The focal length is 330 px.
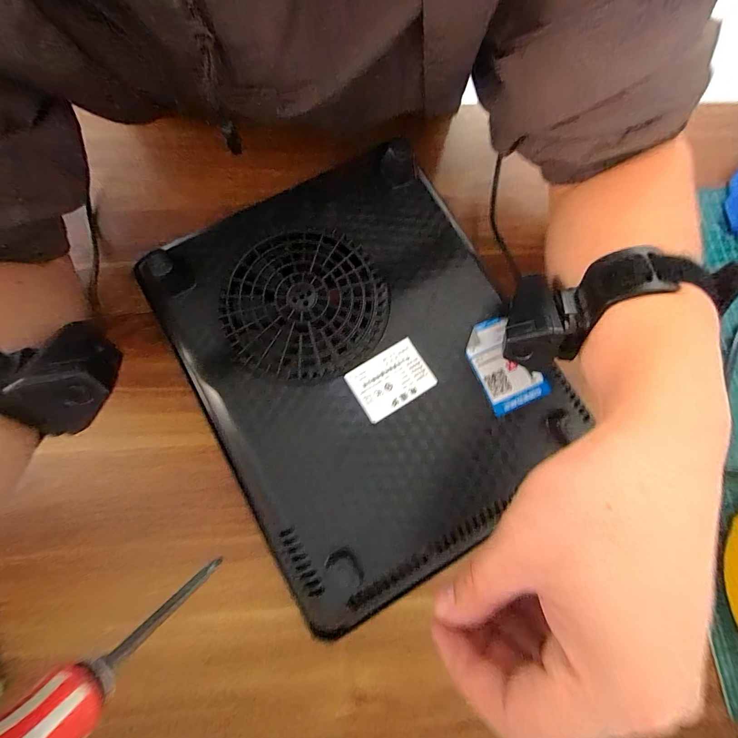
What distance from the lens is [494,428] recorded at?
277mm

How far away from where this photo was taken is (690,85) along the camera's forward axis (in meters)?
0.19

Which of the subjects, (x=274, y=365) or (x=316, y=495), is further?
(x=316, y=495)

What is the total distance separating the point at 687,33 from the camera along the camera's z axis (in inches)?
6.94

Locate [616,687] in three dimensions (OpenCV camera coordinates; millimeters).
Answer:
(76, 97, 102)

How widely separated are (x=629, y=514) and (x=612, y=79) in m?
0.22

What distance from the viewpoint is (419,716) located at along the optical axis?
24.4cm

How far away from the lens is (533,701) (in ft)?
0.38

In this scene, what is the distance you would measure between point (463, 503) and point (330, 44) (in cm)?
31.5

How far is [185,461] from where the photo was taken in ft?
0.90

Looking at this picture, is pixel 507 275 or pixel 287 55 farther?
pixel 507 275

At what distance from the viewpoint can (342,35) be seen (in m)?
0.18

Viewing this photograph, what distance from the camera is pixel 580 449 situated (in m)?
0.14

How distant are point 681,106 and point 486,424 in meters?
0.23

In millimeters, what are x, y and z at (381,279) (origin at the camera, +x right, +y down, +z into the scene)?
(10, -70, 259)

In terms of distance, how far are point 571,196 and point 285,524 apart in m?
0.33

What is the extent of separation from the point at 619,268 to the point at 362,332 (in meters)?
0.16

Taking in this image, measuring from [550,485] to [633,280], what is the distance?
0.12 m

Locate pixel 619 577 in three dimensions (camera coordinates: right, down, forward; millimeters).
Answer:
(84, 69, 111)

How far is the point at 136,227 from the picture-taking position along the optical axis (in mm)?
315
